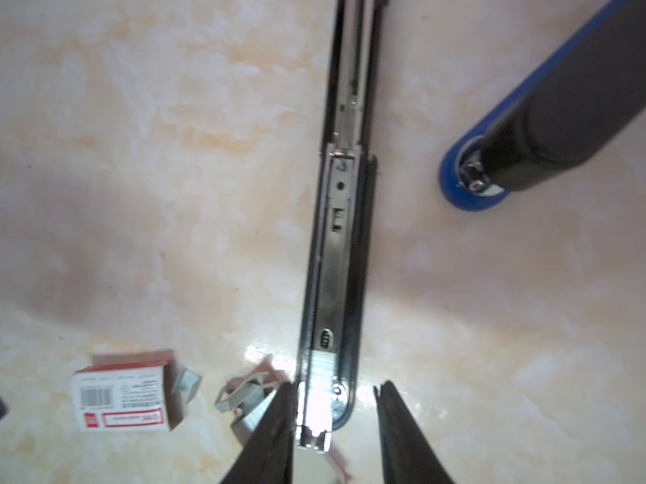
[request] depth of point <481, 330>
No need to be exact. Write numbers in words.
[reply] Fifteen centimetres.
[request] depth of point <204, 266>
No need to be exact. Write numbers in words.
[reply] Eighteen centimetres.
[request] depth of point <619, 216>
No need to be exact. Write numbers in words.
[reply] Thirteen centimetres.
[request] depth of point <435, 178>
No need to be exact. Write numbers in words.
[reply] Fifteen centimetres.
